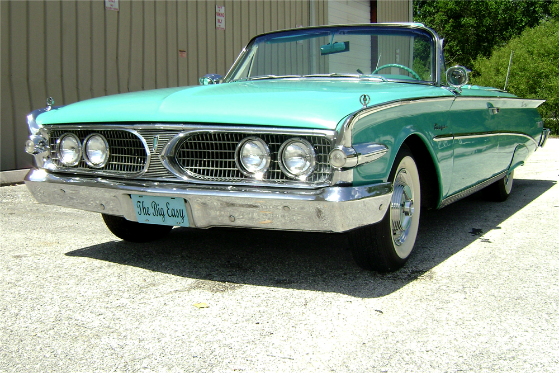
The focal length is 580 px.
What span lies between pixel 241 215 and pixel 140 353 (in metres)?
0.83

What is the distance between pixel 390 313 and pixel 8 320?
168cm

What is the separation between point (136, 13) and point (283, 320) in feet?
23.3

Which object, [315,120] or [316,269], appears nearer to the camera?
[315,120]

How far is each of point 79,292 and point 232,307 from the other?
2.67ft

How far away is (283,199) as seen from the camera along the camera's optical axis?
2621mm

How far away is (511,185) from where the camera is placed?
5.70 m

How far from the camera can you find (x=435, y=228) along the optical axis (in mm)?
4367

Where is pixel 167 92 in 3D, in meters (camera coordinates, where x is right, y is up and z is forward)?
(-0.65, 0.55, 3.35)

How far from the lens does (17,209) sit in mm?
5168

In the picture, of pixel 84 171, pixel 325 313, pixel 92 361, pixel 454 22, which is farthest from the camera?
pixel 454 22

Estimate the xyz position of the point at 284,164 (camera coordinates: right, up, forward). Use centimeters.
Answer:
(2, 10, 268)

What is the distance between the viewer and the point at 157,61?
29.0 ft

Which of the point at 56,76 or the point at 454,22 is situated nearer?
the point at 56,76

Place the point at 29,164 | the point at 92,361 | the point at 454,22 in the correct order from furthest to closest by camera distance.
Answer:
1. the point at 454,22
2. the point at 29,164
3. the point at 92,361

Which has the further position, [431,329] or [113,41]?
[113,41]

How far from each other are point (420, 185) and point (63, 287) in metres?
2.15

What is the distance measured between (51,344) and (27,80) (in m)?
5.73

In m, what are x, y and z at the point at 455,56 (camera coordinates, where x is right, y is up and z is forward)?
(10.55, 7.81, 34.56)

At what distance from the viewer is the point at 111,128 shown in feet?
10.0

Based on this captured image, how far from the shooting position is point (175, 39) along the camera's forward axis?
29.8ft

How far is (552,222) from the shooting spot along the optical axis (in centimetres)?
451

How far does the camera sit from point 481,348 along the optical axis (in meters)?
2.21
